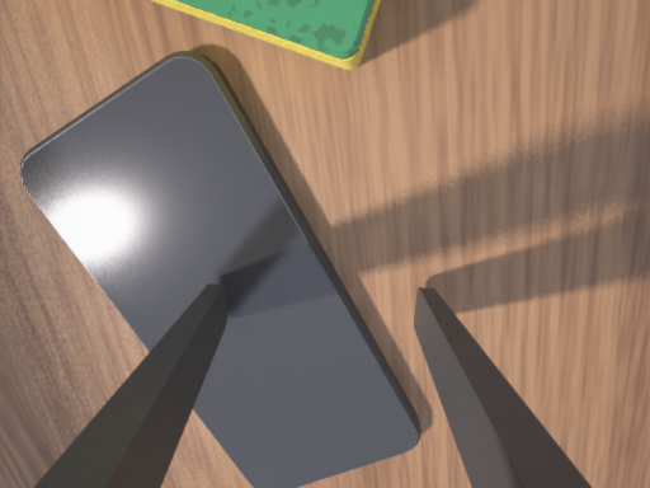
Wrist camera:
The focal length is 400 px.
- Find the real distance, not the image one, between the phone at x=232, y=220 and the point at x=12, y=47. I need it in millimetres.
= 83
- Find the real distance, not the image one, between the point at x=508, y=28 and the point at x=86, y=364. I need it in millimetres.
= 185
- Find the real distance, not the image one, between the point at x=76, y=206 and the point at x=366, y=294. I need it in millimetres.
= 98
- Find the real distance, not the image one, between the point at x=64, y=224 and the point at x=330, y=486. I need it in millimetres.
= 145
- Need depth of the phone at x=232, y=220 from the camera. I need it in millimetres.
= 123
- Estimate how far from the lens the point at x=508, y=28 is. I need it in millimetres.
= 106
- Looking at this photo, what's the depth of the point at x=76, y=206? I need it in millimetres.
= 126
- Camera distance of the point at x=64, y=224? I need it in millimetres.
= 129
